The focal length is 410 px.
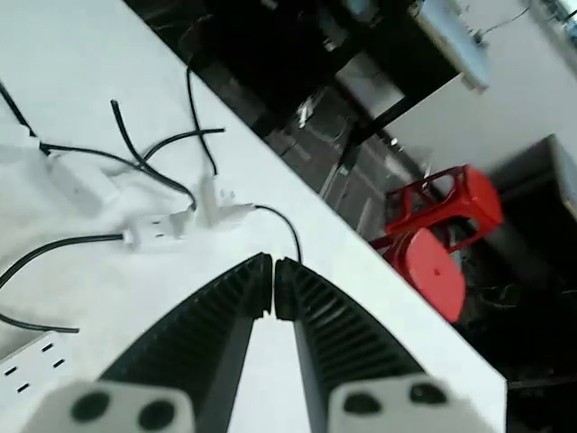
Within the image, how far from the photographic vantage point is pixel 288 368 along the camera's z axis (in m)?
0.38

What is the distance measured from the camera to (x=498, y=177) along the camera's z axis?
6.519ft

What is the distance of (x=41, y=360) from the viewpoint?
0.26 meters

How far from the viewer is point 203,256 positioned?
37.5cm

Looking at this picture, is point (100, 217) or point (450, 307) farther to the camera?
point (450, 307)

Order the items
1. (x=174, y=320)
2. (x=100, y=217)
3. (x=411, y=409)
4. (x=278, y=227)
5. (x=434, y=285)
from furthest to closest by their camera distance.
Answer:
(x=434, y=285), (x=278, y=227), (x=100, y=217), (x=174, y=320), (x=411, y=409)

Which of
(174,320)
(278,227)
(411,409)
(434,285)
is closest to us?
(411,409)

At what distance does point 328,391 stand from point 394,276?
0.49 m

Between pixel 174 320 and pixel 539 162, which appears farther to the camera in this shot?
pixel 539 162

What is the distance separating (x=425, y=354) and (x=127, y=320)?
14.77 inches

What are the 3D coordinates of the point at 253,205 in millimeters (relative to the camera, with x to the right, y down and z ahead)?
(-39, -11, 367)

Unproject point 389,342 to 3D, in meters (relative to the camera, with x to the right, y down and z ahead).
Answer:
(0.021, 0.028, 0.092)

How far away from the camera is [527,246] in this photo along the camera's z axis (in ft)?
6.25

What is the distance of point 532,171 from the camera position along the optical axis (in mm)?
1898

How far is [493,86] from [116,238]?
1.85m

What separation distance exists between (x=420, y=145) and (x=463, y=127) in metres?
0.23

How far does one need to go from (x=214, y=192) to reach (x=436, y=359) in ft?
1.20

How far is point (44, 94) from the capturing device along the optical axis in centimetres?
34.6

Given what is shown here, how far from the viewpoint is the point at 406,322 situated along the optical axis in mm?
526

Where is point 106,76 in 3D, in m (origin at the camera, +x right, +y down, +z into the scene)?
(-0.185, -0.137, 0.397)

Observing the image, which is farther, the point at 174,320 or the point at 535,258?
the point at 535,258

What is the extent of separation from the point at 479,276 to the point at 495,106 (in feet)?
2.77

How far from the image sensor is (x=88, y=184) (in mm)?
305
